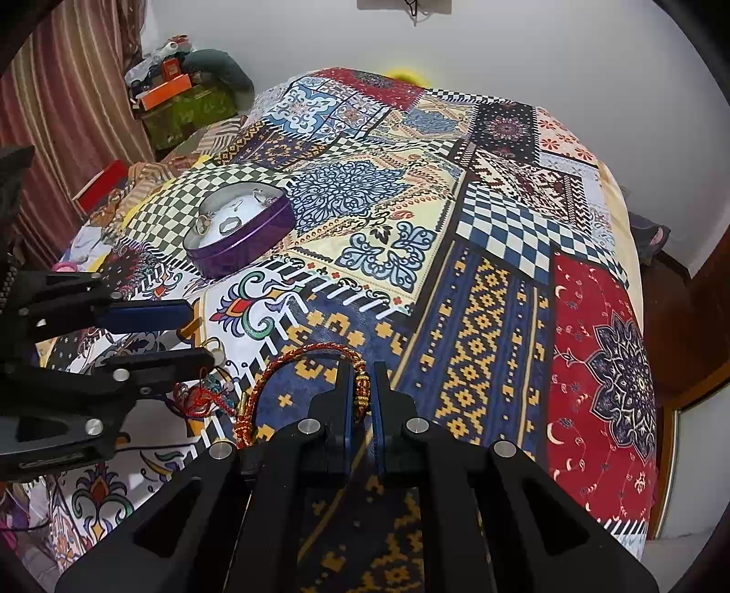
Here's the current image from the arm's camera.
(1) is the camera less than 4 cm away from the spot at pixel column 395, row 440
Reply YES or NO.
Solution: NO
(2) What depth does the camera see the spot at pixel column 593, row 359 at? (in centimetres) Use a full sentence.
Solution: The distance from the camera to the spot at pixel column 593, row 359 is 13.6 cm.
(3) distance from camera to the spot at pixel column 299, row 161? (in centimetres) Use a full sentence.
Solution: From the look of it, the spot at pixel column 299, row 161 is 38.4 cm from the camera.
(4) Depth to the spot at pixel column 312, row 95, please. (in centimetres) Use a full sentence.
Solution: The estimated depth of the spot at pixel column 312, row 95 from the camera is 45.6 cm.
